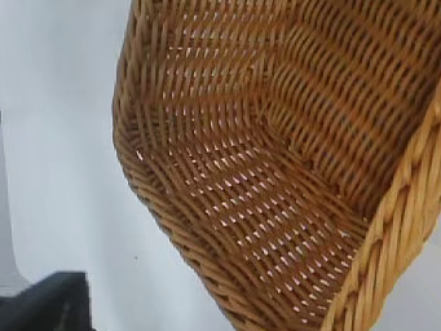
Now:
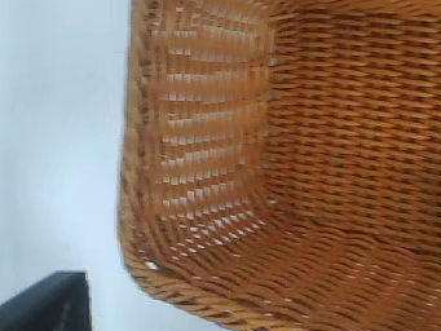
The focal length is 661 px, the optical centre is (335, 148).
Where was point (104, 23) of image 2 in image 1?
hidden
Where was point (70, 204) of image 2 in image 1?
[134, 215]
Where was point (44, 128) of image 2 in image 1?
[103, 140]
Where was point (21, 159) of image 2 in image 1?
[86, 173]
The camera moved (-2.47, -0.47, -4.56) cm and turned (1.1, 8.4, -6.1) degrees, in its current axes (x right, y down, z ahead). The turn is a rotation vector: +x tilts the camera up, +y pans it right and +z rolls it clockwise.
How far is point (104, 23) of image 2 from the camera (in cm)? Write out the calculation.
Same point in image 1: hidden, so can't triangulate
Depth by eye ≈ 50.8 cm
